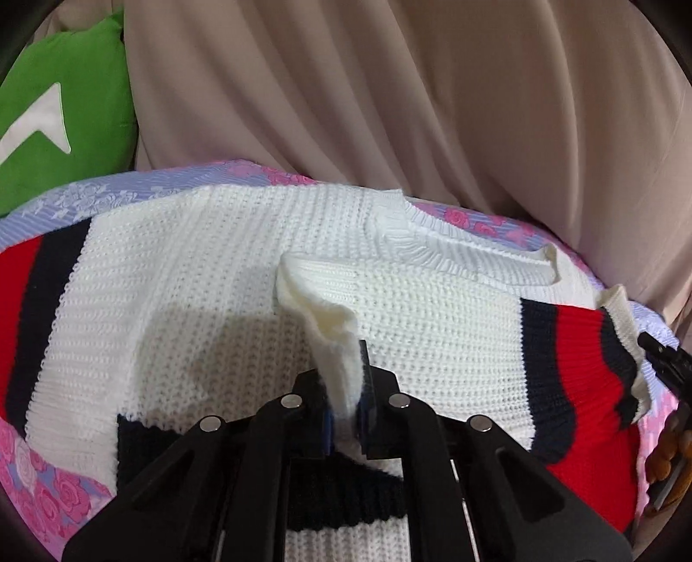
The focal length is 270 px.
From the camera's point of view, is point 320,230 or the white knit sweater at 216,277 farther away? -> point 320,230
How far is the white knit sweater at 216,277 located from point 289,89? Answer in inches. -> 7.4
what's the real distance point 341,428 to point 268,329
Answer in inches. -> 1.9
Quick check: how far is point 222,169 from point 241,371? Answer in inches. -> 7.1
